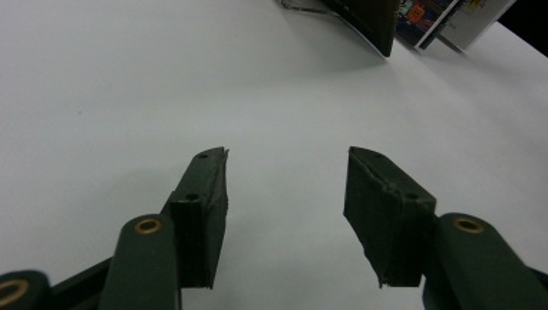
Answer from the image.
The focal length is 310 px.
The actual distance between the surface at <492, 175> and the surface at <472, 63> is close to 18.7 cm.
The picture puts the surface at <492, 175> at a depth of 21.7 cm.
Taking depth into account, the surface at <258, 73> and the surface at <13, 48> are 12.8 cm apart.
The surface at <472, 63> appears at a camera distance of 34.7 cm.
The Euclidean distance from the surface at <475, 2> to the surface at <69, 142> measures 38.7 cm.
